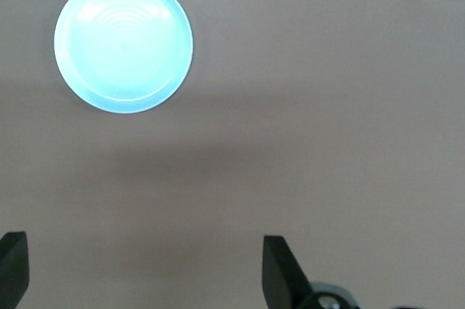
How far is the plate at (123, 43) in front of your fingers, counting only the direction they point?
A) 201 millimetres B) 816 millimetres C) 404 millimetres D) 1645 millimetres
C
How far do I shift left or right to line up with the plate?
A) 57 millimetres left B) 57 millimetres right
A
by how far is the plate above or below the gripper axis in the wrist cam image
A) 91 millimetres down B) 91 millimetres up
B
